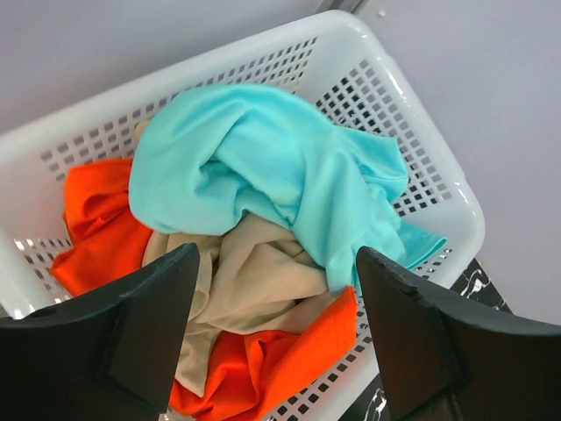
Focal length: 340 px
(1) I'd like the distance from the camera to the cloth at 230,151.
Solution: Roughly 0.233 m from the viewpoint.
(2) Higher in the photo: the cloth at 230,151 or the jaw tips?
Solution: In the photo, the cloth at 230,151 appears higher than the jaw tips.
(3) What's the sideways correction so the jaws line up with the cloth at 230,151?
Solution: 0.033 m left to line up with the cloth at 230,151.
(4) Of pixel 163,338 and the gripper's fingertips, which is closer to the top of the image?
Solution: The gripper's fingertips are closer to the top edge than pixel 163,338.
